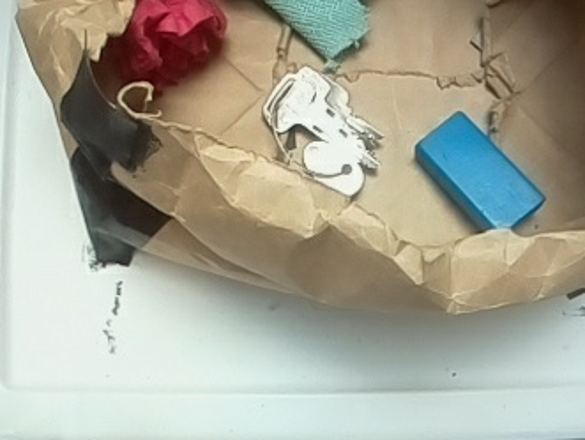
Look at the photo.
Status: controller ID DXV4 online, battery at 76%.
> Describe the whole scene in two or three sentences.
An open, crumpled brown paper bag with black tape on its side rests on a white surface. Inside it are a bunch of silvery keys, a blue rectangular block, a crumpled red item and a piece of green woven fabric. There are some dark marks on the white surface beside the bag.
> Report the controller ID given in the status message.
The controller ID is DXV4.
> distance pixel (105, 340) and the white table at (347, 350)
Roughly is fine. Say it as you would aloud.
Twelve centimetres.
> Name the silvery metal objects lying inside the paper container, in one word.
Keys
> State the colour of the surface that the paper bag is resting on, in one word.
White
